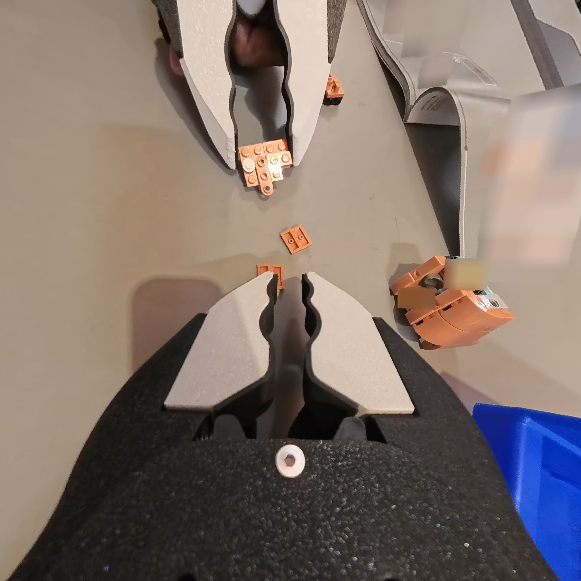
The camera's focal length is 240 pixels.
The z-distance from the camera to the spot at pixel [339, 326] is 9 centimetres.
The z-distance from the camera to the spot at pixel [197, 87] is 13 centimetres.
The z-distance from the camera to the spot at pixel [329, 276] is 17 centimetres.
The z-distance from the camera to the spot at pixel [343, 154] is 20 centimetres.
